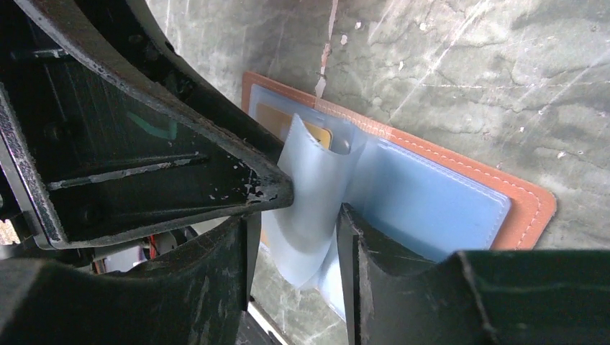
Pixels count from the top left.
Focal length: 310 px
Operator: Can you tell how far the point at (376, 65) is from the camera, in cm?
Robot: Around 12.8 cm.
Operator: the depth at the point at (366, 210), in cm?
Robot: Around 13.8 cm.
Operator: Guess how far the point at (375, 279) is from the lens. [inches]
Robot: Around 2.5 in.
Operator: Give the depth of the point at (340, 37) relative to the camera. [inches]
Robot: Around 5.4 in.
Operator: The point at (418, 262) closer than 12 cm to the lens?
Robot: Yes.
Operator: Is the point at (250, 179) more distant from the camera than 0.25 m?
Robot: No.
